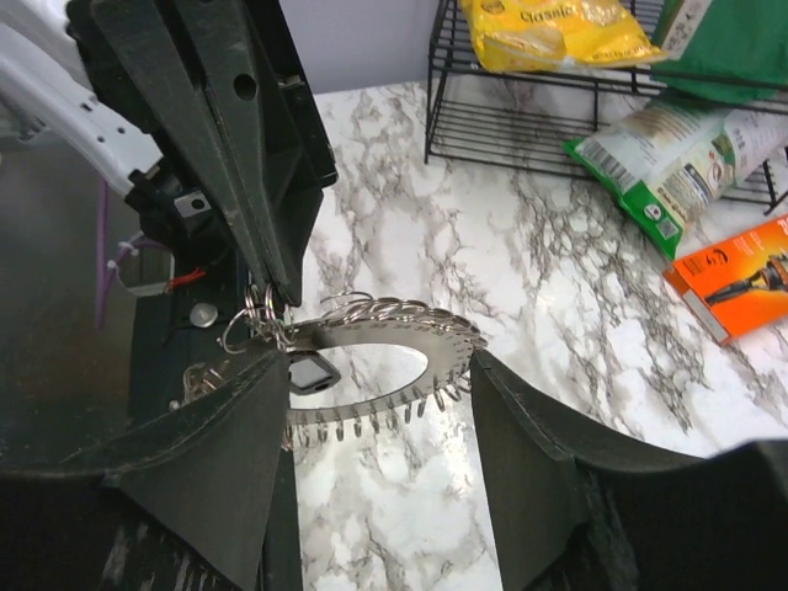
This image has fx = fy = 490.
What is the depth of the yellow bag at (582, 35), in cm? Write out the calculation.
Physical size ≈ 16.6 cm
Opposite edges: (472, 35), (645, 35)
Size in the image = 645 - 472 = 173 px
Depth = focal length × physical size / size in the image = 490 × 16.6 / 173 = 47.0 cm
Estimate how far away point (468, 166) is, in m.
0.629
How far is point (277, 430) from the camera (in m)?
0.131
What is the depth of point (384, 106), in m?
0.686
